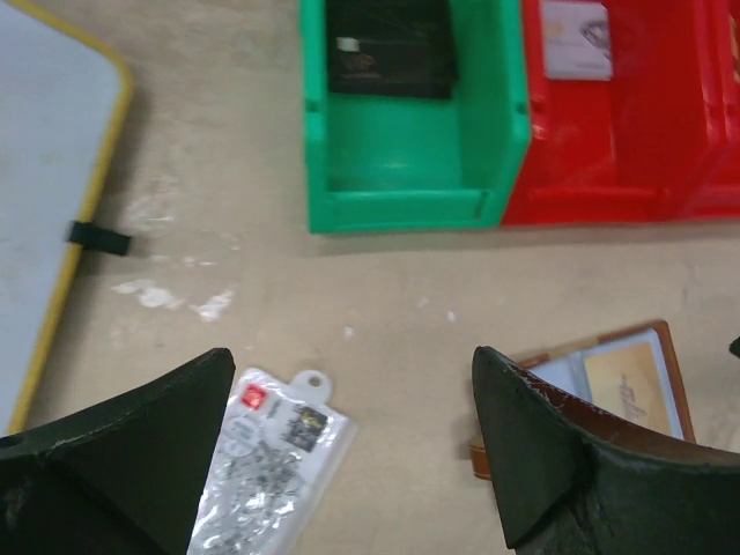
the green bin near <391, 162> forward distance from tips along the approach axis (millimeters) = 186
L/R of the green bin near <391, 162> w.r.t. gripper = right
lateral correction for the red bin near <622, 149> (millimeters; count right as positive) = 191
